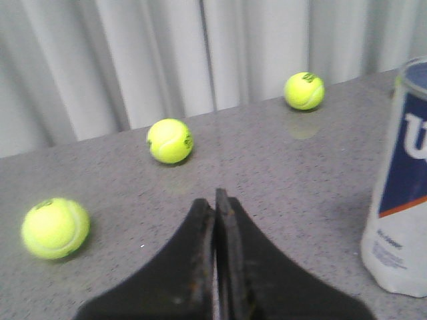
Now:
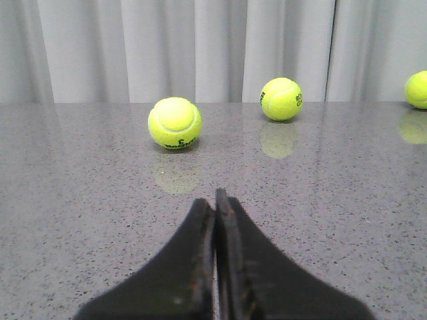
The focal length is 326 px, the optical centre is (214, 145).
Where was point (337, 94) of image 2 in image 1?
[227, 102]
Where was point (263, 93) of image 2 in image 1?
[150, 142]
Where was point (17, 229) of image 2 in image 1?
out of view
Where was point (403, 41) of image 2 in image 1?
[279, 40]
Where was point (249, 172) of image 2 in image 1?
hidden
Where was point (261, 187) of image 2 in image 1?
hidden
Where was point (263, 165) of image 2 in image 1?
hidden
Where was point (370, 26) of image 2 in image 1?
[246, 28]
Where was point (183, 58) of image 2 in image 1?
[49, 96]
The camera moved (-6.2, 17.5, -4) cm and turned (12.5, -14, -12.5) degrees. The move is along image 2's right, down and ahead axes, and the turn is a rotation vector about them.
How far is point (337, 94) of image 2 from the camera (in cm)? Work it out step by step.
Match in image 1: (227, 102)
Lens distortion: small
With the camera's turn undone = (227, 102) rotated by (-12.5, 14, 12.5) degrees = (310, 186)
Shift in y = 186 - 94 = 92 px
Pixels from centre = 186 - 145 = 41 px
Depth = (focal length * move down - pixels from centre * move ahead) / shift = (326 * 17.5 - 41 * (-4)) / 92 = (5705 - (-164)) / 92 = 5869 / 92 = 63.8 cm
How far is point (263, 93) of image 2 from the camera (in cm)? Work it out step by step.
Match in image 1: (150, 142)
Lens distortion: small
With the camera's turn undone = (150, 142) rotated by (-12.5, 14, 12.5) degrees = (224, 208)
Shift in y = 208 - 93 = 115 px
Pixels from centre = 208 - 145 = 63 px
Depth = (focal length * move down - pixels from centre * move ahead) / shift = (326 * 17.5 - 63 * (-4)) / 115 = (5705 - (-252)) / 115 = 5957 / 115 = 51.8 cm
